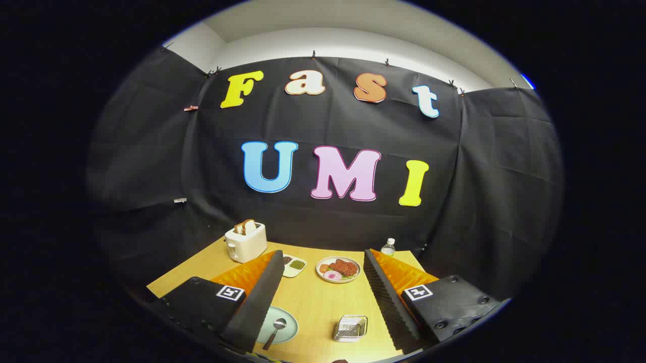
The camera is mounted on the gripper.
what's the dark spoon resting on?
The spoon is resting on a light blue plate.

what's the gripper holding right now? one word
Nothing

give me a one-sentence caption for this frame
A fisheye view of a two-fingered gripper over a wooden table set with food and tableware, in front of a black curtain with colourful letters reading "Fast UMI".

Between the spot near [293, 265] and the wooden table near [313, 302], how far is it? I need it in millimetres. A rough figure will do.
Approx. 258mm

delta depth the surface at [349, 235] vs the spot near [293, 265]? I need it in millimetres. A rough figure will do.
Approx. 247mm

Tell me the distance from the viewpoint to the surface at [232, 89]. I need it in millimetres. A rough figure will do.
Approx. 755mm

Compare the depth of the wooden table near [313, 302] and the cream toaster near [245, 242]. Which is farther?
The cream toaster

